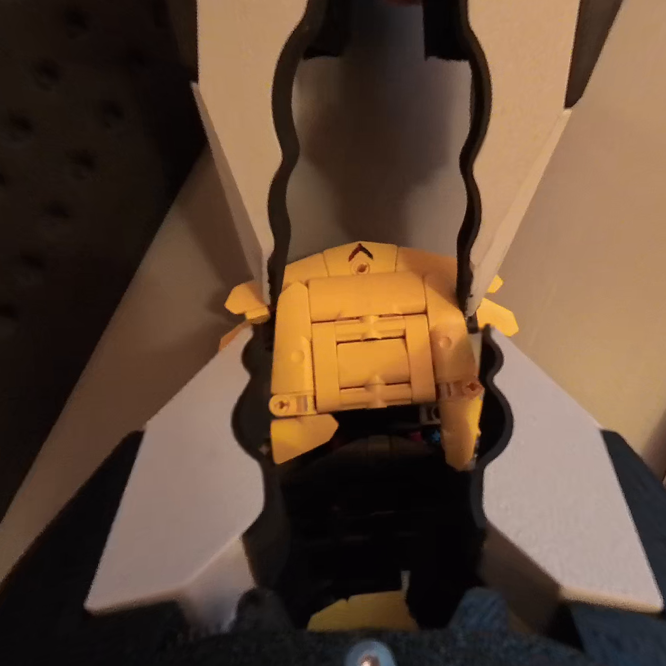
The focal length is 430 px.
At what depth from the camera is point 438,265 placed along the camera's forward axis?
155mm

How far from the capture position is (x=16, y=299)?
7.00 inches

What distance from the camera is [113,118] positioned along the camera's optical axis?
0.179 meters

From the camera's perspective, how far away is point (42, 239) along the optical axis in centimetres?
17.8

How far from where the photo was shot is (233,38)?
0.110 metres

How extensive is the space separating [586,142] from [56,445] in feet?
0.859

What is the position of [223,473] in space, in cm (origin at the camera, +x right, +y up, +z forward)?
(-1.9, -2.7, 8.0)

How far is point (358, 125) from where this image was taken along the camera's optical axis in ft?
0.626

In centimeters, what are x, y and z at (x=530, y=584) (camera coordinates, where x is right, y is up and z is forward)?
(3.0, -3.8, 5.8)

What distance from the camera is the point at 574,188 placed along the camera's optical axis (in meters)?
0.179

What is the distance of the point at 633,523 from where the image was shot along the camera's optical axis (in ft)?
0.205

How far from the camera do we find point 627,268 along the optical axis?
174 millimetres

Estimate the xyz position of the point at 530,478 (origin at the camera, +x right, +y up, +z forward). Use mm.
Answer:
(37, -27, 72)
